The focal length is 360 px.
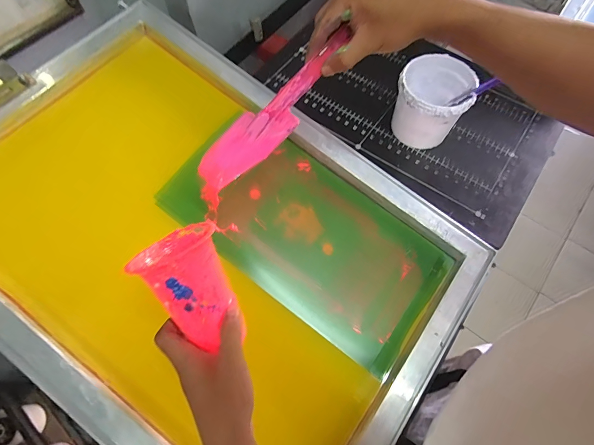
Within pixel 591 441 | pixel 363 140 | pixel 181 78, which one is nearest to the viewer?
pixel 591 441

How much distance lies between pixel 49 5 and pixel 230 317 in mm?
590

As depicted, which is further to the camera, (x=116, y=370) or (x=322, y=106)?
(x=322, y=106)

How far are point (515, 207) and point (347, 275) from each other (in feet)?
1.182

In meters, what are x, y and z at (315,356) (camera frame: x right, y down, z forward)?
(0.023, 0.169, 0.453)

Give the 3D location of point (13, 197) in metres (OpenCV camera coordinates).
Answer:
(-0.380, -0.033, 0.480)

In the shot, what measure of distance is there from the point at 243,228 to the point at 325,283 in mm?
136

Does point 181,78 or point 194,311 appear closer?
point 194,311

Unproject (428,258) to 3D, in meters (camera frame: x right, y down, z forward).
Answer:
(0.185, 0.050, 0.504)

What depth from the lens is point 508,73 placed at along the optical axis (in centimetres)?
36.3

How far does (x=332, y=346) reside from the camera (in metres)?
0.457

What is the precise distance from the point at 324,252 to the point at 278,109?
0.203 meters

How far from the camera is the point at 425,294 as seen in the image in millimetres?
486

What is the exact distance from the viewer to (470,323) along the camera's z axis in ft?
4.283

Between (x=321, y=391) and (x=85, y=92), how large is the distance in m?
0.527

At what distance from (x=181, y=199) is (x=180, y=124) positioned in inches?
5.25

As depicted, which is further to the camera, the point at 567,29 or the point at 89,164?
the point at 89,164

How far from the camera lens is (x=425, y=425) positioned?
47.4 centimetres

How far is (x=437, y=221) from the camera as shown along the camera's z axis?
0.496 meters

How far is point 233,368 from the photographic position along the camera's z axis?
325 mm

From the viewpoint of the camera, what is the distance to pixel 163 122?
543 millimetres

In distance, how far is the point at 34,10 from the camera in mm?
557

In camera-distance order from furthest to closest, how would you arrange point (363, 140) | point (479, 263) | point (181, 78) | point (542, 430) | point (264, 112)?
point (363, 140) → point (181, 78) → point (479, 263) → point (264, 112) → point (542, 430)
